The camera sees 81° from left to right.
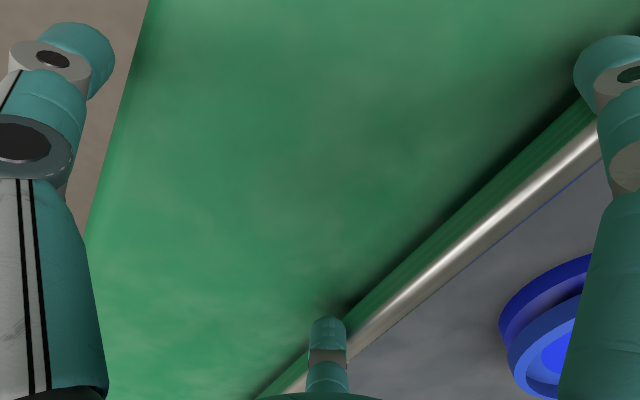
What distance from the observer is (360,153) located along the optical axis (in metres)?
0.172

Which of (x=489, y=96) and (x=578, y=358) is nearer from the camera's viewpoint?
(x=578, y=358)

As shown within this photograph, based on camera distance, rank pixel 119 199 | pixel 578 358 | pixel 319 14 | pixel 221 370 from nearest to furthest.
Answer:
1. pixel 578 358
2. pixel 319 14
3. pixel 119 199
4. pixel 221 370

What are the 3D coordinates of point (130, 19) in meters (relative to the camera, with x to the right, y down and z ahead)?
(-0.429, -0.408, 0.846)

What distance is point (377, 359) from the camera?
0.913 feet

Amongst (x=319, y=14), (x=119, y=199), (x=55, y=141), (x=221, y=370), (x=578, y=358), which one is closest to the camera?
(x=578, y=358)

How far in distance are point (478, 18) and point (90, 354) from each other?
0.153 m

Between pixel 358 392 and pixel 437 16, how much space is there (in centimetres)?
28.8

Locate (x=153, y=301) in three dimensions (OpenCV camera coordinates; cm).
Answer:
(-10.6, 6.5, 23.8)

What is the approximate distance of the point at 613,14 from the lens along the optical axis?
137 mm

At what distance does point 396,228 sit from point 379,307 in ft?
0.150

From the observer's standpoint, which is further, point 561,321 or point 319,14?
point 561,321

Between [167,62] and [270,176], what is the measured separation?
0.212 ft

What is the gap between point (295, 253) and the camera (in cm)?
21.4

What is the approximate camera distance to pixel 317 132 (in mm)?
165

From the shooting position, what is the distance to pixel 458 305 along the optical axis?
23.8 centimetres

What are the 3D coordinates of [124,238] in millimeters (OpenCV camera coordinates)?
(-105, 21, 202)

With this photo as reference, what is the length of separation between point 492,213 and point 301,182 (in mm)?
88

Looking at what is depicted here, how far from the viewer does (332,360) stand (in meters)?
0.197

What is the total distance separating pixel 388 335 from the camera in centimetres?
25.8

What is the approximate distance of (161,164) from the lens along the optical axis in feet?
0.566

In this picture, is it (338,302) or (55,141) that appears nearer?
(55,141)
